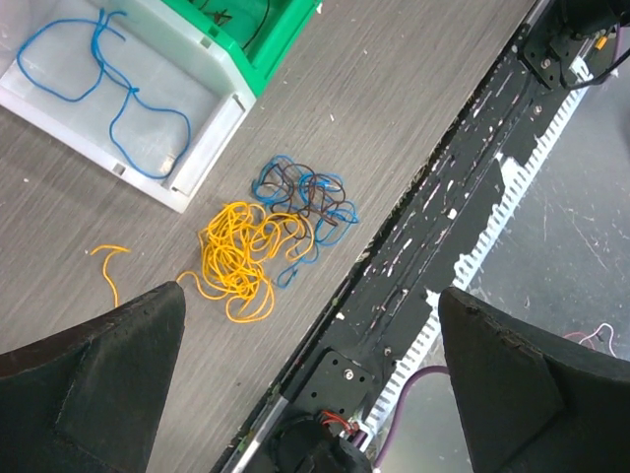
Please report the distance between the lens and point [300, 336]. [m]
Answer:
0.443 m
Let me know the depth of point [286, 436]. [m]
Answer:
0.420 m
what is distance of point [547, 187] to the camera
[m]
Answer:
0.544 m
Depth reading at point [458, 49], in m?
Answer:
0.481 m
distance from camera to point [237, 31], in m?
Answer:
0.388 m
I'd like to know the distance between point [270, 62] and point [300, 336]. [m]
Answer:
0.267 m
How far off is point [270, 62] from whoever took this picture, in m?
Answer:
0.370 m
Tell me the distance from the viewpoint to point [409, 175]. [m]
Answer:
0.472 m
